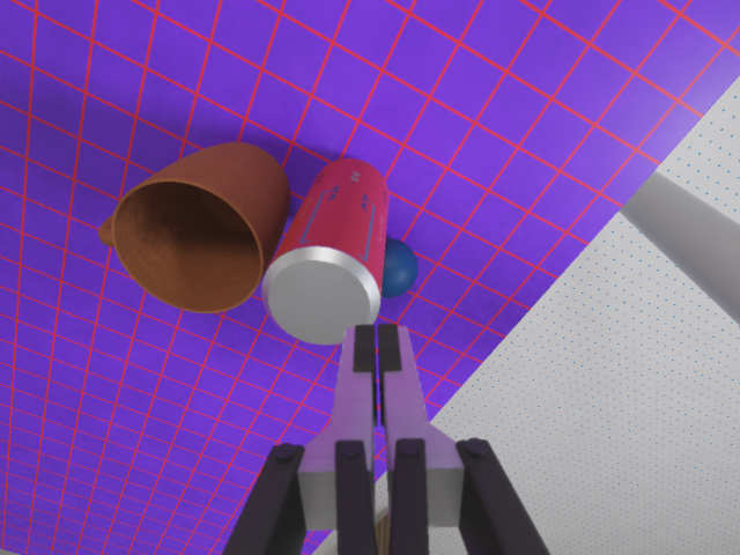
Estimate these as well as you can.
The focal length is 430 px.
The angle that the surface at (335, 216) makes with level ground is 90 deg.
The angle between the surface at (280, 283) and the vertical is 90 deg.
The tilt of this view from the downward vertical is 32 deg.
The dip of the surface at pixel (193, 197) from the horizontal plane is 79 deg.
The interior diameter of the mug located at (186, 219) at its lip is 0.077 metres.
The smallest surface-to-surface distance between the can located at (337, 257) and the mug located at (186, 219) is 0.010 metres.
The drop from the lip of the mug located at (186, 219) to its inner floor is 0.090 metres.
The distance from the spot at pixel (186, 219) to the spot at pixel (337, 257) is 0.162 metres.
